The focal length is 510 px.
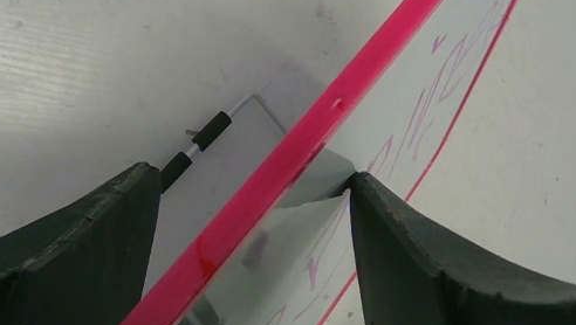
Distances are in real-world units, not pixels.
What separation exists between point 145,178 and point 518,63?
44.7 cm

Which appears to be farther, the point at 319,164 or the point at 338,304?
the point at 338,304

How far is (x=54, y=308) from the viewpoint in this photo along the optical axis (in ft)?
0.262

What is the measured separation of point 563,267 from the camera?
54.5 centimetres

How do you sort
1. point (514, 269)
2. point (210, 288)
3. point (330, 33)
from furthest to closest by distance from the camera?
point (330, 33)
point (210, 288)
point (514, 269)

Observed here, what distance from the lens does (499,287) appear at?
0.226 feet

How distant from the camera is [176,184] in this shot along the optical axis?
12.15 inches

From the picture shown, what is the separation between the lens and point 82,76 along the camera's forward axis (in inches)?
10.82

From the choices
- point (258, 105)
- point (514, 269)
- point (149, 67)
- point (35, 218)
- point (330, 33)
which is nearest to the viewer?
point (514, 269)

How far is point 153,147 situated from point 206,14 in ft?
0.295

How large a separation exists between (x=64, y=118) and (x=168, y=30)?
0.079 metres

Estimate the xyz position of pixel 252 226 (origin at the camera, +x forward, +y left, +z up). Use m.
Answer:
(0.095, 0.007, -0.012)

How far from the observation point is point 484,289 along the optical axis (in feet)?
0.221

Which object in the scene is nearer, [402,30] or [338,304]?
[402,30]

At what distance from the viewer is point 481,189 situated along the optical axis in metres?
0.465

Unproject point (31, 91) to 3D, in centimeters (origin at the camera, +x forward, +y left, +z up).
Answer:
(26.1, 13.7, 3.8)

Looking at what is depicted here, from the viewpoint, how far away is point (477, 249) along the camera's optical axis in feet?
0.297

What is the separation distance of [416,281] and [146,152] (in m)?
0.244

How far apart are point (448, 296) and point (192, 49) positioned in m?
0.269

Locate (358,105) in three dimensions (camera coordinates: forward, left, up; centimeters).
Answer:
(11.6, -1.6, 1.3)

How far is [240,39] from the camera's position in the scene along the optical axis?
12.80 inches

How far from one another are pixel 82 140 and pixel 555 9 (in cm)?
47.5

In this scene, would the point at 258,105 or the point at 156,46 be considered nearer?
the point at 156,46
